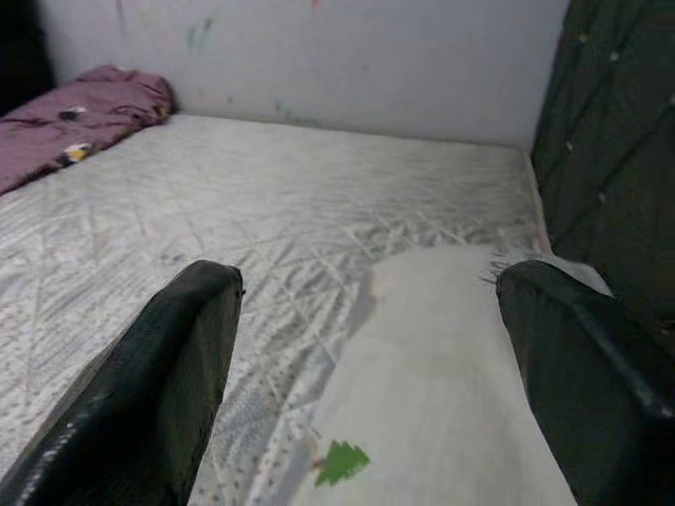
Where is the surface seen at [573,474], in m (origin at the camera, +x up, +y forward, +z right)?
(-0.039, 0.074, 0.041)

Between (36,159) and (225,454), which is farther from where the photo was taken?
(36,159)

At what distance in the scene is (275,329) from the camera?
659 millimetres

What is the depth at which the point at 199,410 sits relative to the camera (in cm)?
7.6

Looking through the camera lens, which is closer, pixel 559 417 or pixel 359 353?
pixel 559 417

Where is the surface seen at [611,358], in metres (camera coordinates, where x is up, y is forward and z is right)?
(-0.017, 0.065, 0.041)

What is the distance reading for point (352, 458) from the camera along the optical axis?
0.34 metres

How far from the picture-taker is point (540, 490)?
0.949 feet

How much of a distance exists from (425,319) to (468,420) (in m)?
0.12

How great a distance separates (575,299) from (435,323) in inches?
14.32

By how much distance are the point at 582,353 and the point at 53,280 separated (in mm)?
876

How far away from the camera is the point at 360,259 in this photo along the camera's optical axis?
2.659 ft

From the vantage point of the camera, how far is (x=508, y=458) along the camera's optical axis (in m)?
0.31

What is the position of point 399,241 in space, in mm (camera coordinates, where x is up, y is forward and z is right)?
(13, 862, 123)

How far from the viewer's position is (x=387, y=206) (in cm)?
98.4

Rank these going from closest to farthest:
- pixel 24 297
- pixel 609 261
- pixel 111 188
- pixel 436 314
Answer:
pixel 436 314 → pixel 609 261 → pixel 24 297 → pixel 111 188

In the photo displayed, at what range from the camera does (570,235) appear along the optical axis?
0.73 meters

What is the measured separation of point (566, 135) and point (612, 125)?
249 mm

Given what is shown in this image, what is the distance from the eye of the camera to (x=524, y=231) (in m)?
0.89

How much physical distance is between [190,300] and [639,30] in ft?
2.47

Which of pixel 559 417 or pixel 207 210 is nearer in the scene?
pixel 559 417

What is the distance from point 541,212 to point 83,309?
2.974 feet

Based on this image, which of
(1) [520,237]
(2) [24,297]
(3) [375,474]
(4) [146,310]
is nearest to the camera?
(4) [146,310]
